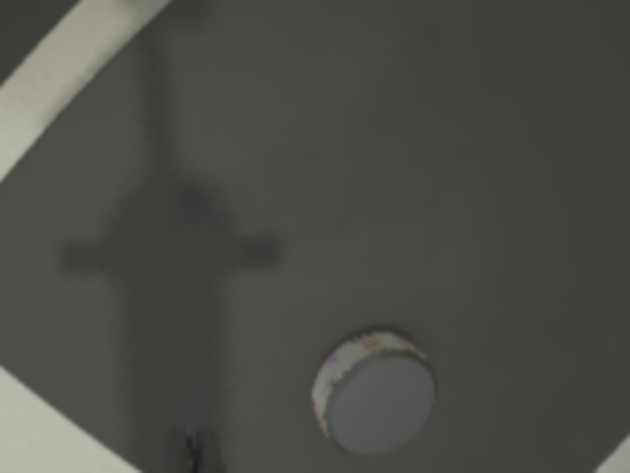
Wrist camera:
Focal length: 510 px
What distance is point <99, 316> from the camera at? A rough figure will do. Roughly 29 cm.
In this picture, how far from the camera is point <196, 387>? A rough figure will do. Estimated at 32 cm.
Point <131, 126> vs the can seen at <373, 392>: is the first one nearer the camera? Yes
How far does point <297, 142> lie from the point of view of this shot? A rough figure will do. 30 cm from the camera.
What's the distance to point <416, 357> from the camera position? A rough figure will do. The depth is 32 cm.
Does the gap between the lens and point <484, 381> exceed 60 cm? No
From where this photo was taken, how far away is point <147, 409>? A rough figure will do. The depth is 31 cm.
